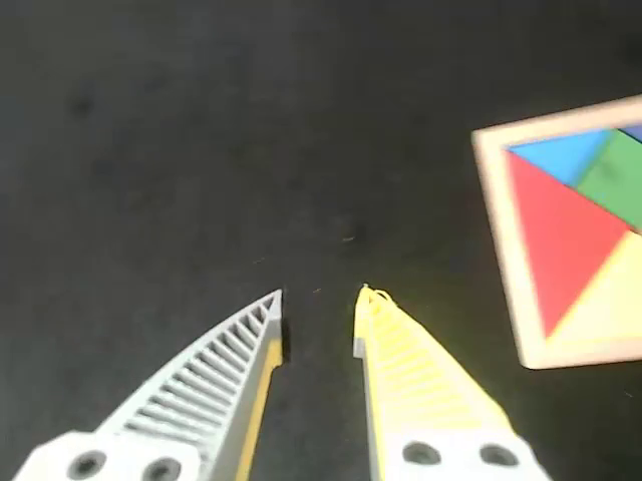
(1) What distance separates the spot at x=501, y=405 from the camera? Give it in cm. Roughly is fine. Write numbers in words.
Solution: twenty-three centimetres
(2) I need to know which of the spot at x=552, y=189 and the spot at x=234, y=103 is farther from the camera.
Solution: the spot at x=234, y=103
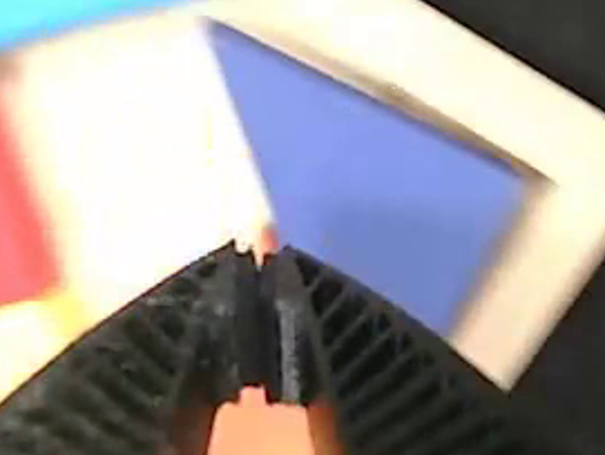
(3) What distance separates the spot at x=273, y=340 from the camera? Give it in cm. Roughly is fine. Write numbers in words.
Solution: twelve centimetres
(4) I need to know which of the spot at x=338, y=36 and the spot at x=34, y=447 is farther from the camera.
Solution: the spot at x=338, y=36
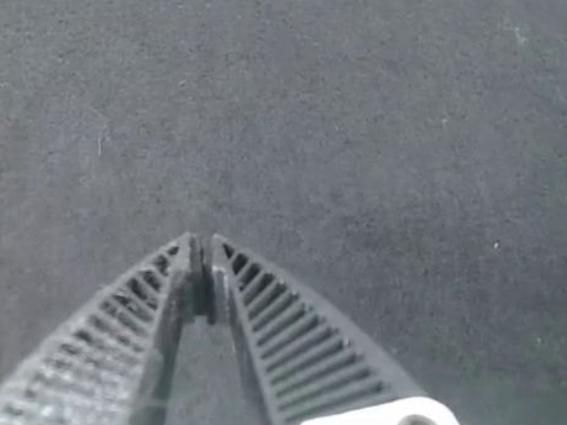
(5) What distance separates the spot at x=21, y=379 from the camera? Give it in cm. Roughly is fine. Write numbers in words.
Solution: nine centimetres
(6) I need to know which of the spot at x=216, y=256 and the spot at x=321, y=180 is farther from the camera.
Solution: the spot at x=321, y=180
